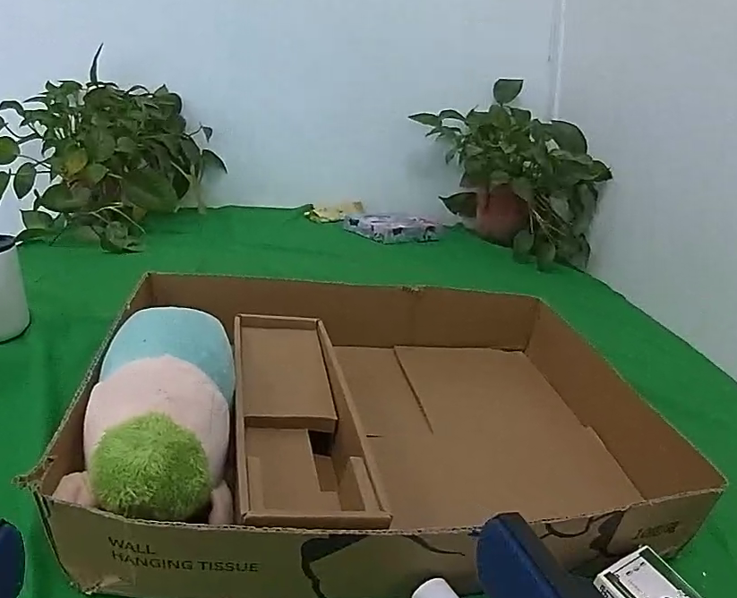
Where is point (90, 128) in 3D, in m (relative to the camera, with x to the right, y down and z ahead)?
(-0.635, -0.423, 1.147)

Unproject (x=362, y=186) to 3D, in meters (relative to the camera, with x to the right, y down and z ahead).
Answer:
(-0.010, -0.307, 1.496)

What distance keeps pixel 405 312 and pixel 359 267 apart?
41.5 cm

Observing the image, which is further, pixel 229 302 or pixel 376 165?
pixel 376 165

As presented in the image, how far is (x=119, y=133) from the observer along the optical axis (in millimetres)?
1181

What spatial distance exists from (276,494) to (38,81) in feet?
4.36

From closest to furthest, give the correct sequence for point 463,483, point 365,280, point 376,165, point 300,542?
point 300,542 < point 463,483 < point 365,280 < point 376,165

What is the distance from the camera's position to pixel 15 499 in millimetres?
384

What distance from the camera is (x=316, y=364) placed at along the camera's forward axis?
0.53m

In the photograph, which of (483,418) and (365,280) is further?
(365,280)

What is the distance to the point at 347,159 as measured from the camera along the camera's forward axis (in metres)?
1.47

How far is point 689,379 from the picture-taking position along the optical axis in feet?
2.82

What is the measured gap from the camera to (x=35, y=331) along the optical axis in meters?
0.66

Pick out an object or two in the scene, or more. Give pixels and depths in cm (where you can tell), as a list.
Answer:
- green-and-white carton [654,587]
- pastel plush toy [157,427]: 30.3 cm
- cardboard insert [293,427]: 43.7 cm
- small packet [389,226]: 129.9 cm
- shallow cardboard box [210,565]: 29.9 cm

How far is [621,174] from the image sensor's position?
1233 mm

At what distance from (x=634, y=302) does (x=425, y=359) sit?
739 millimetres

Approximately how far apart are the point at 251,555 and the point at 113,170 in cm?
106.6

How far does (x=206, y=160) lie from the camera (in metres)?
1.44
